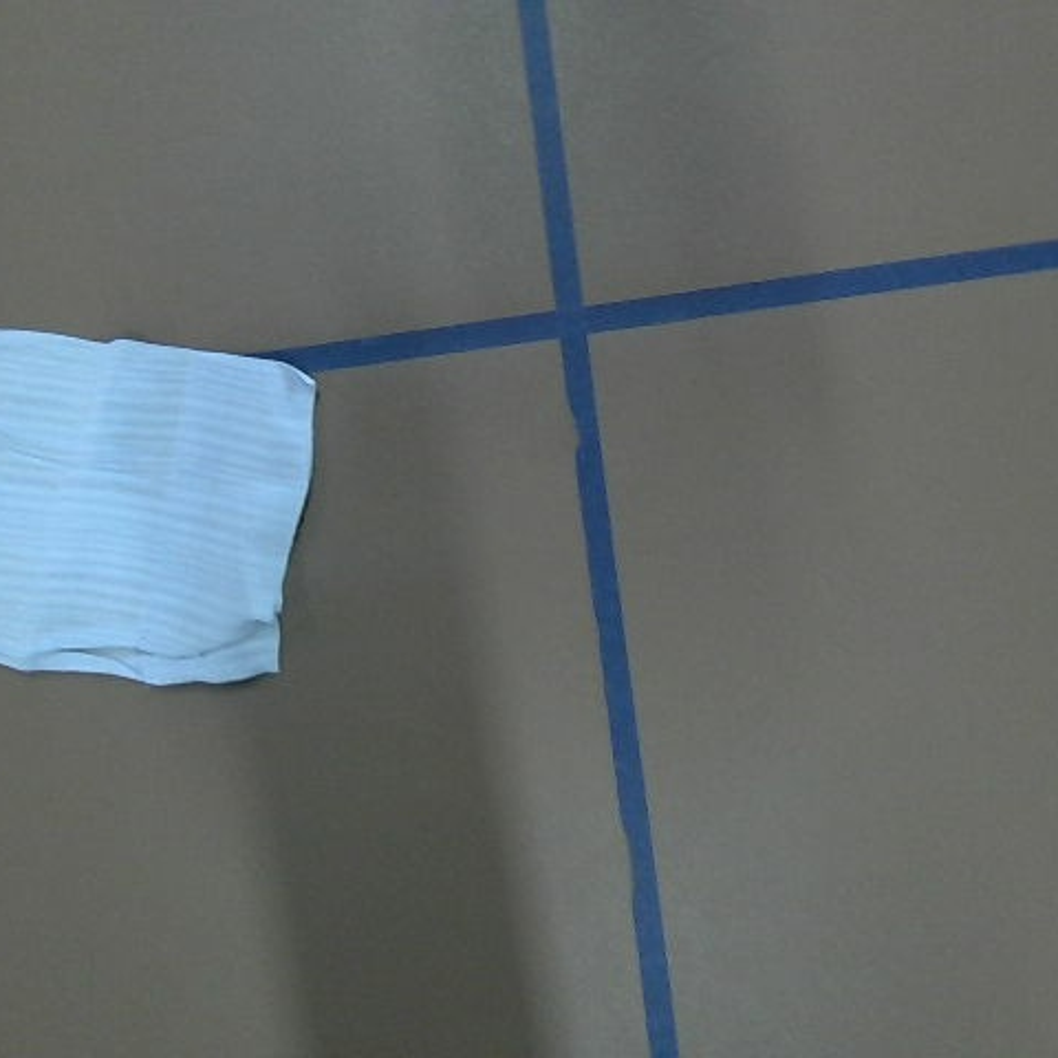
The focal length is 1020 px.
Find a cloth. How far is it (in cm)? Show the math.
Position in the image: (56, 501)
Edges: (44, 669), (76, 340)
Size in pixels = √((76 - 44)² + (669 - 340)²) = 331 px
Actual size ≈ 12.2 cm
Depth = focal length × actual size / size in pixels = 1020 × 12.2 / 331 = 37.6 cm
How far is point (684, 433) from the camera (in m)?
0.36
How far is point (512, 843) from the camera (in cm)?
36.4
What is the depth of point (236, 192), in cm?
37.2
